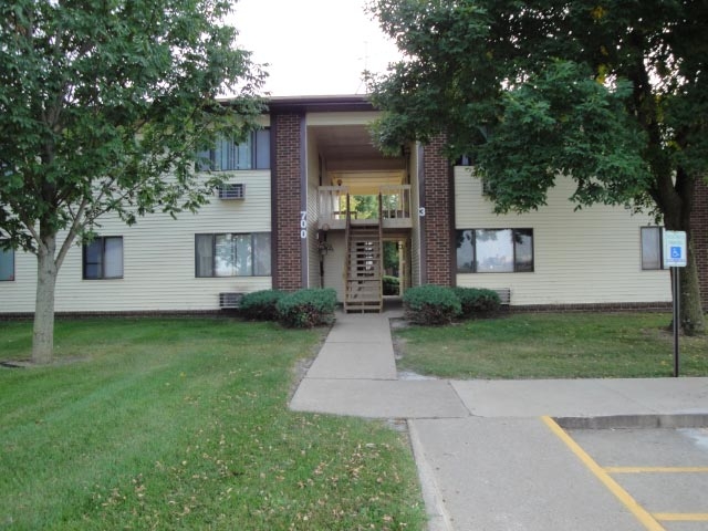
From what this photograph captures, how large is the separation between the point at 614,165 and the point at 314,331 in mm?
6797

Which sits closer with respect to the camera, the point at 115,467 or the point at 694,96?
the point at 115,467

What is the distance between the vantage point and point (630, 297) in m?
14.6

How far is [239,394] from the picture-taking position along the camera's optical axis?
5949mm

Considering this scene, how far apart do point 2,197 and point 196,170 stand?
2.79 m

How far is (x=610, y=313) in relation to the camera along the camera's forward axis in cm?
1412

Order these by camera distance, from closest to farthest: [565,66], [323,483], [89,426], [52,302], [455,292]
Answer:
[323,483] < [89,426] < [565,66] < [52,302] < [455,292]

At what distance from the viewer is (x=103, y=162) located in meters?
7.29

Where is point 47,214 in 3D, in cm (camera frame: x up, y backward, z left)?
(76, -778, 454)

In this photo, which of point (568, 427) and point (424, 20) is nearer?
point (568, 427)

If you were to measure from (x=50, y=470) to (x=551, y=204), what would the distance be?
1362 cm

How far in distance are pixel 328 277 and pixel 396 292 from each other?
13711 mm

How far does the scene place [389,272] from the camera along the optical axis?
48.0 meters

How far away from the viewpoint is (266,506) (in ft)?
10.7

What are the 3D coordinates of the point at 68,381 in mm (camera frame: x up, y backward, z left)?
(-1481, -6746, 3663)

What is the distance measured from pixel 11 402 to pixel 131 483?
318 centimetres

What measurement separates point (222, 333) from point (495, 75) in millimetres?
7377

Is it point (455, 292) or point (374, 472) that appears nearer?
point (374, 472)

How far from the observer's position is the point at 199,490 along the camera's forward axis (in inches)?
136

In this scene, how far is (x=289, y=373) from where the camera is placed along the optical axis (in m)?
7.16

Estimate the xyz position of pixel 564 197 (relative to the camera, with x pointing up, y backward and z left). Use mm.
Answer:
(1889, -14625, -5852)

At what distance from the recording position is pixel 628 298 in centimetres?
1457

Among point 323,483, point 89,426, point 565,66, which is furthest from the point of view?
point 565,66
